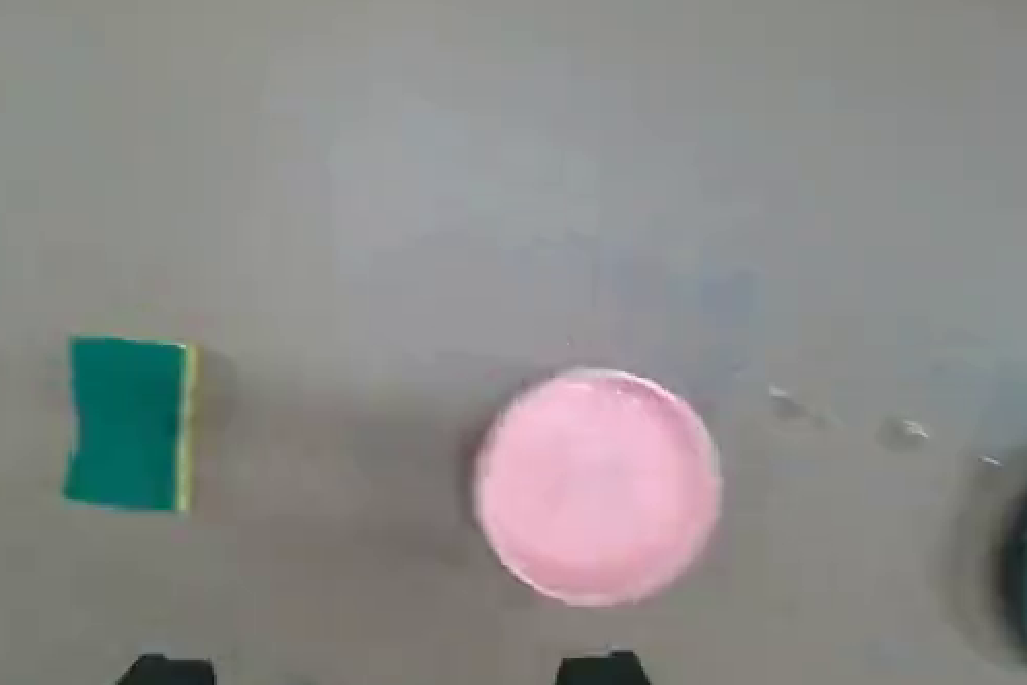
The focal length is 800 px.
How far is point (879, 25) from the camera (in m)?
0.461
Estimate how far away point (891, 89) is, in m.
0.467
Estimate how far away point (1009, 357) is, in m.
0.494
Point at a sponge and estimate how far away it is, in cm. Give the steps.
Pixel: (135, 388)
Opposite edges: (126, 508), (135, 341)
Apparent span = √((135 - 126)² + (508 - 341)²) = 167 px
Physical span ≈ 10.0 cm
Depth = focal length · physical span / apparent span = 800 · 10.0 / 167 = 47.9 cm
